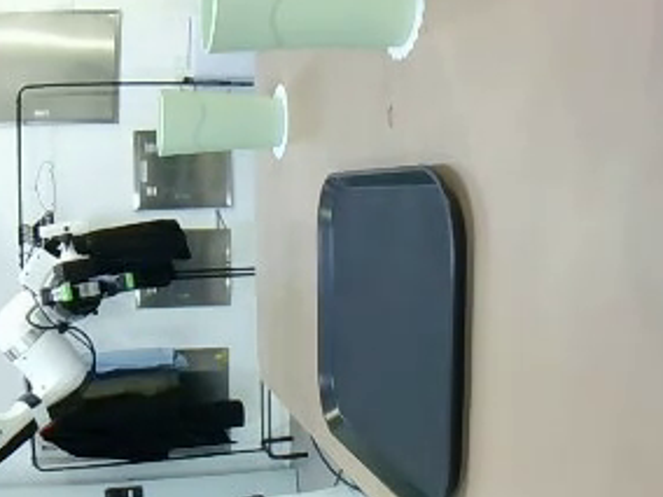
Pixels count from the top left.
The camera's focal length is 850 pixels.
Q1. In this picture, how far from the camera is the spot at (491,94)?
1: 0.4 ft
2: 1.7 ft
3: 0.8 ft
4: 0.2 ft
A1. 2

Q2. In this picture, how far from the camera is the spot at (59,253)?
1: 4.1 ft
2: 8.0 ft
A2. 1

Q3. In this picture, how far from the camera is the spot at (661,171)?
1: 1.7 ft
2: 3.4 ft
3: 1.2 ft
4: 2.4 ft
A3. 3

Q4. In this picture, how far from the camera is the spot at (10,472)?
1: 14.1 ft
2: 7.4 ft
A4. 1

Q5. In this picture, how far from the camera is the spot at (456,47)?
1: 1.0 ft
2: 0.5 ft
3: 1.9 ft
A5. 3

